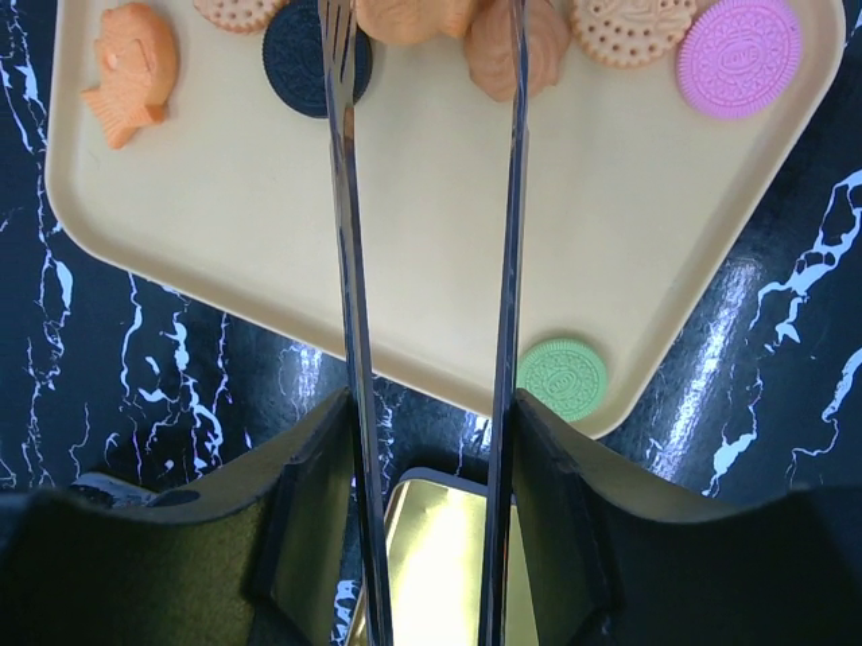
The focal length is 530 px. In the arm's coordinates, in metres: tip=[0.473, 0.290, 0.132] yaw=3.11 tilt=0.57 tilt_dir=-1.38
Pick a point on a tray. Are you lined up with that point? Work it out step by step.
Tray: at (213, 205)
Going straight down, the gripper lands at: (465, 296)
Error right in the picture ~ -0.124 m
Error up in the picture ~ 0.043 m
Picture right, in the arm's axes = (cos(yaw), sin(yaw)) = (cos(3.11), sin(3.11)) = (-1.000, 0.032)
Picture up, in the arm's axes = (-sin(yaw), cos(yaw)) = (-0.032, -1.000)
Move = error right * picture right + error up * picture up = -0.124 * (-1.000, 0.032) + 0.043 * (-0.032, -1.000) = (0.123, -0.047) m
Goal = tip + move = (0.473, 0.290) + (0.123, -0.047) = (0.596, 0.243) m
Length of the move = sqrt(0.123**2 + (-0.047)**2) = 0.132 m
Lined up (within 0.02 m)? 0.132 >= 0.02, so no
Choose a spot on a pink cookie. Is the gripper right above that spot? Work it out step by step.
Pink cookie: at (741, 54)
Going straight down, the gripper lands at: (465, 296)
Error right in the picture ~ 0.107 m
Error up in the picture ~ 0.102 m
Picture right, in the arm's axes = (cos(yaw), sin(yaw)) = (cos(3.11), sin(3.11)) = (-1.000, 0.032)
Picture up, in the arm's axes = (-sin(yaw), cos(yaw)) = (-0.032, -1.000)
Move = error right * picture right + error up * picture up = 0.107 * (-1.000, 0.032) + 0.102 * (-0.032, -1.000) = (-0.110, -0.099) m
Goal = tip + move = (0.473, 0.290) + (-0.110, -0.099) = (0.363, 0.191) m
Length of the move = sqrt((-0.110)**2 + (-0.099)**2) = 0.148 m
Lined up (within 0.02 m)? 0.148 >= 0.02, so no
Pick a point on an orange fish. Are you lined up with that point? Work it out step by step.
Orange fish: at (136, 47)
Going straight down, the gripper lands at: (465, 296)
Error right in the picture ~ -0.140 m
Error up in the picture ~ 0.111 m
Picture right, in the arm's axes = (cos(yaw), sin(yaw)) = (cos(3.11), sin(3.11)) = (-1.000, 0.032)
Picture up, in the arm's axes = (-sin(yaw), cos(yaw)) = (-0.032, -1.000)
Move = error right * picture right + error up * picture up = -0.140 * (-1.000, 0.032) + 0.111 * (-0.032, -1.000) = (0.136, -0.115) m
Goal = tip + move = (0.473, 0.290) + (0.136, -0.115) = (0.609, 0.175) m
Length of the move = sqrt(0.136**2 + (-0.115)**2) = 0.178 m
Lined up (within 0.02 m)? 0.178 >= 0.02, so no
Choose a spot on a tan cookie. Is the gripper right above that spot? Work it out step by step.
Tan cookie: at (621, 32)
Going straight down, the gripper lands at: (465, 296)
Error right in the picture ~ 0.061 m
Error up in the picture ~ 0.110 m
Picture right, in the arm's axes = (cos(yaw), sin(yaw)) = (cos(3.11), sin(3.11)) = (-1.000, 0.032)
Picture up, in the arm's axes = (-sin(yaw), cos(yaw)) = (-0.032, -1.000)
Move = error right * picture right + error up * picture up = 0.061 * (-1.000, 0.032) + 0.110 * (-0.032, -1.000) = (-0.065, -0.108) m
Goal = tip + move = (0.473, 0.290) + (-0.065, -0.108) = (0.408, 0.182) m
Length of the move = sqrt((-0.065)**2 + (-0.108)**2) = 0.126 m
Lined up (within 0.02 m)? 0.126 >= 0.02, so no
